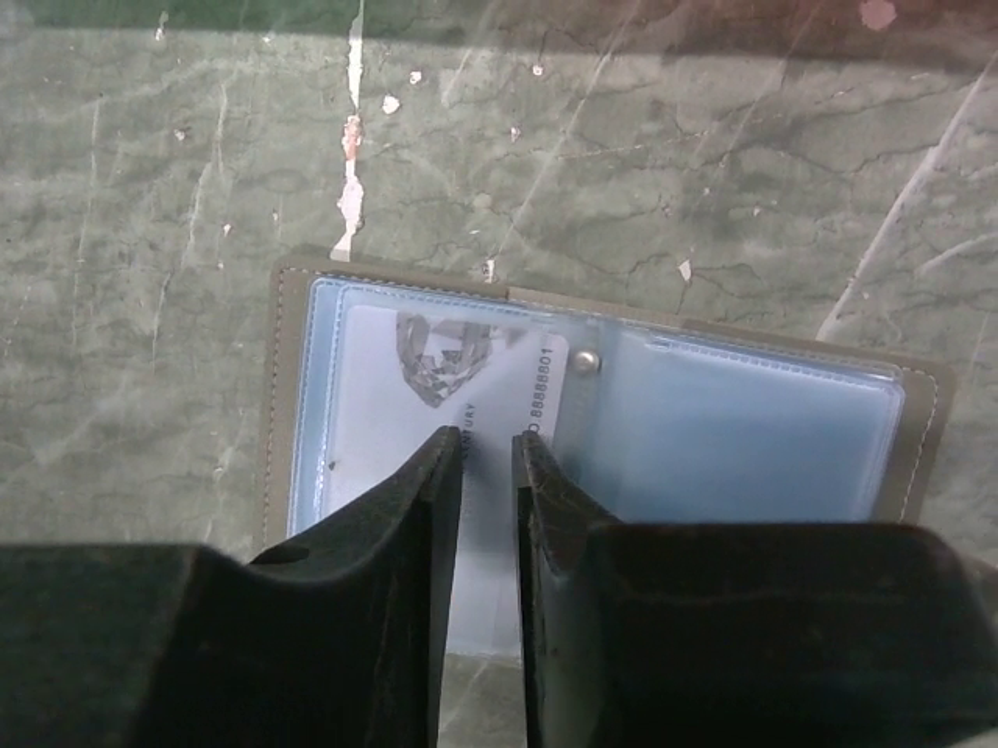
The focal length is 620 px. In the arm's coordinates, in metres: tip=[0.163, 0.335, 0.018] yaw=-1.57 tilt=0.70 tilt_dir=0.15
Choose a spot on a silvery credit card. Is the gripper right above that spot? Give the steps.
Silvery credit card: pixel (417, 373)
Spot straight below the gripper: (502, 429)
Offset right in the image: about -0.022 m
Offset up in the image: about 0.014 m
Image right, in the arm's axes = (cos(yaw), sin(yaw)) = (cos(-1.57), sin(-1.57)) = (0.001, -1.000)
Image up, in the arm's axes = (-sin(yaw), cos(yaw)) = (1.000, 0.001)
Move = offset right * image right + offset up * image up = -0.022 * (0.001, -1.000) + 0.014 * (1.000, 0.001) = (0.014, 0.022) m
New position = tip + move = (0.163, 0.335) + (0.014, 0.022) = (0.177, 0.357) m
Length of the move = sqrt(0.014^2 + 0.022^2) = 0.026 m
Lined up (within 0.02 m)? 0.026 >= 0.02, so no
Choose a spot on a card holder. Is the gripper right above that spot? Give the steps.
Card holder: pixel (680, 419)
Spot straight below the gripper: (502, 429)
Offset right in the image: about 0.045 m
Offset up in the image: about 0.004 m
Image right, in the arm's axes = (cos(yaw), sin(yaw)) = (cos(-1.57), sin(-1.57)) = (0.001, -1.000)
Image up, in the arm's axes = (-sin(yaw), cos(yaw)) = (1.000, 0.001)
Move = offset right * image right + offset up * image up = 0.045 * (0.001, -1.000) + 0.004 * (1.000, 0.001) = (0.004, -0.045) m
New position = tip + move = (0.163, 0.335) + (0.004, -0.045) = (0.167, 0.290) m
Length of the move = sqrt(0.004^2 + (-0.045)^2) = 0.045 m
Lined up (within 0.02 m)? 0.045 >= 0.02, so no
